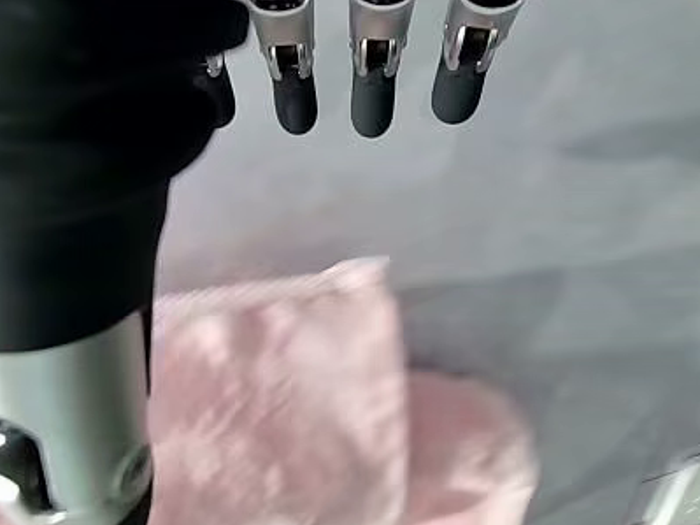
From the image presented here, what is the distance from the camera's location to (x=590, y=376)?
400 millimetres

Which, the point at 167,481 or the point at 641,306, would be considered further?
the point at 641,306

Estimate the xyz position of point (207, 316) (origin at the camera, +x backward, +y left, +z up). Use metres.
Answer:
(-0.245, 0.064, -0.024)

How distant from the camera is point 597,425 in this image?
17.06 inches

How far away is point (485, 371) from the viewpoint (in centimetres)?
35.6

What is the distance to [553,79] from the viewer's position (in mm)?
273

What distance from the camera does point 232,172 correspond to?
0.237 meters

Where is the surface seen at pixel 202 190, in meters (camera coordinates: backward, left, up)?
(-0.236, 0.064, 0.031)

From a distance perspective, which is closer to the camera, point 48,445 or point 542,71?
point 48,445

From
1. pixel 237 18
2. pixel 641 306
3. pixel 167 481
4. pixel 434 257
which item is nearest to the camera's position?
pixel 237 18

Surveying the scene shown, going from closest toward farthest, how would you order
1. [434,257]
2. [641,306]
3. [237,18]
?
[237,18]
[434,257]
[641,306]

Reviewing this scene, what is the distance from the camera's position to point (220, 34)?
0.066 m

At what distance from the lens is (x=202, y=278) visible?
0.838 feet

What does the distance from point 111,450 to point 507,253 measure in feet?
0.891

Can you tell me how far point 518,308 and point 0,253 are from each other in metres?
0.317

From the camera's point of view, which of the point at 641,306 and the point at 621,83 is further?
the point at 641,306

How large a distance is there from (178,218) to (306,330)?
7.7 centimetres

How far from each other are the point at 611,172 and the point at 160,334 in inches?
9.93

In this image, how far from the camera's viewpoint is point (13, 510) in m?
0.075

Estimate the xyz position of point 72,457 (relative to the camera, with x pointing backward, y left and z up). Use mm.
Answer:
(-73, 37, -26)

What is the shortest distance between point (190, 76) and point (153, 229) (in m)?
0.020

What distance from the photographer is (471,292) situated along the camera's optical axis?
321 millimetres

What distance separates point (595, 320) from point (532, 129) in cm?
15.3
